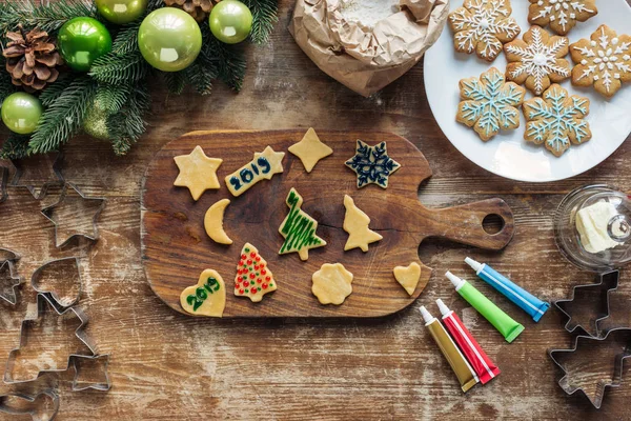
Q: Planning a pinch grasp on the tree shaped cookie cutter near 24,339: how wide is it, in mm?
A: ~90 mm.
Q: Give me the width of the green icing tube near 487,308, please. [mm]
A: ~18 mm.
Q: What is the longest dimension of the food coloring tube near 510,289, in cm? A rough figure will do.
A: ~11 cm.
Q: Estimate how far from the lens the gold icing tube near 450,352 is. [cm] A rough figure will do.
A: ~95 cm.
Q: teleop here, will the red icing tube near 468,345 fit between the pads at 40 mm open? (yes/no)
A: Yes.
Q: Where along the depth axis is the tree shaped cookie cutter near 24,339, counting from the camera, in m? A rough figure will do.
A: ~0.97 m.
